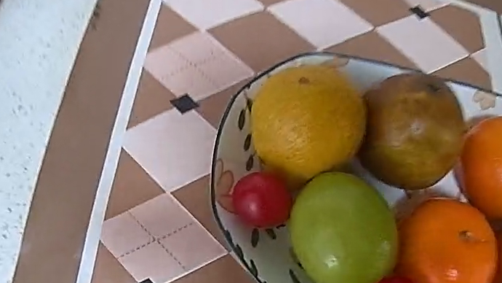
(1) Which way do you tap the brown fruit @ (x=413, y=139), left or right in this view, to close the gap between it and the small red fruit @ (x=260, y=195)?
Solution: Left
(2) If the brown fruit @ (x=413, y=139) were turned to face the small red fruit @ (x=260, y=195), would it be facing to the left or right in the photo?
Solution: Left
